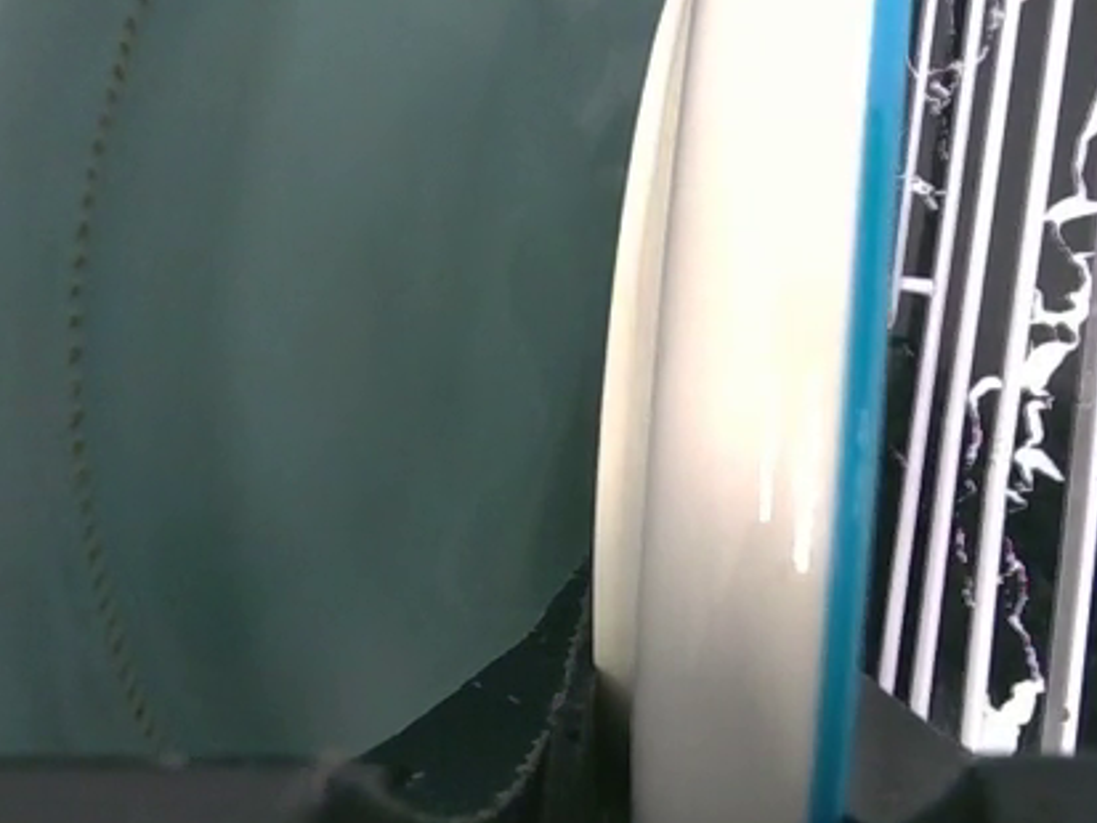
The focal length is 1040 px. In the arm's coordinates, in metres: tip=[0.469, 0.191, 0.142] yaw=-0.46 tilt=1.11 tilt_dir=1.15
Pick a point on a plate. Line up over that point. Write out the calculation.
Plate: pixel (776, 250)
Going straight down, the gripper lands at: (718, 637)
Offset right in the picture ≈ 0.014 m
Offset up in the picture ≈ 0.012 m
Picture right, in the arm's axes = (cos(yaw), sin(yaw)) = (cos(-0.46), sin(-0.46)) = (0.896, -0.444)
Picture up, in the arm's axes = (-sin(yaw), cos(yaw)) = (0.444, 0.896)
Move = offset right × picture right + offset up × picture up = 0.014 × (0.896, -0.444) + 0.012 × (0.444, 0.896) = (0.018, 0.005) m
Target = tip + move = (0.469, 0.191) + (0.018, 0.005) = (0.487, 0.196) m
Distance to move = √(0.018² + 0.005²) = 0.019 m
Lined up to begin with (within 0.02 m)? 0.019 < 0.02, so yes
